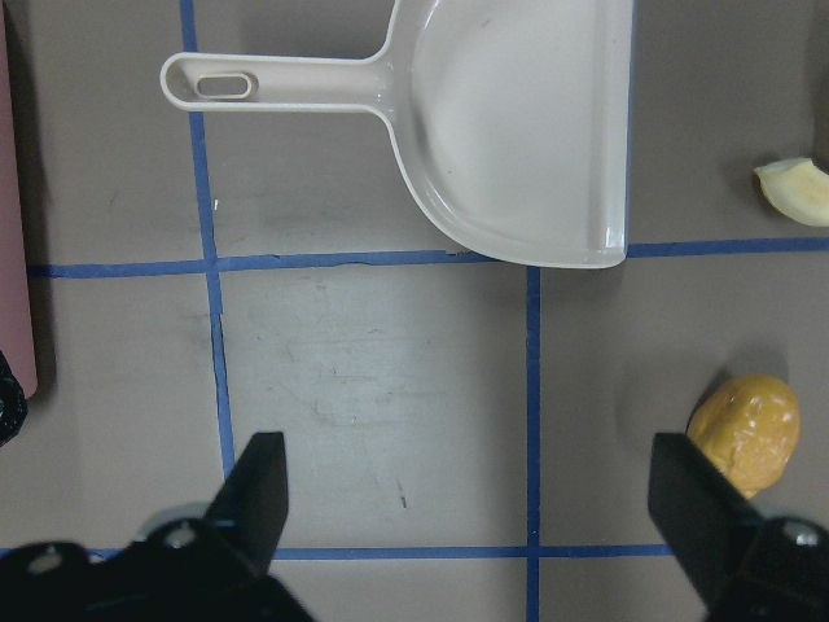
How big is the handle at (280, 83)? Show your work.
Physical span ≈ 14.5 cm
Opposite edges: (161, 83), (390, 84)
Apparent span = sqrt((390 - 161)^2 + (84 - 83)^2) = 229 px
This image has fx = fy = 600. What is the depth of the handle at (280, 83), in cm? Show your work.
Depth = focal length * physical span / apparent span = 600 * 14.5 / 229 = 38.0 cm
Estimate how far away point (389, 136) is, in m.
0.440
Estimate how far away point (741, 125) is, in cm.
42.2
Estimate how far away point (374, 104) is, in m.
0.406
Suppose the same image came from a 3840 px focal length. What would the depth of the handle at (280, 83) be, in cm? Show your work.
Depth = focal length * physical span / apparent span = 3840 * 14.5 / 229 = 243.1 cm
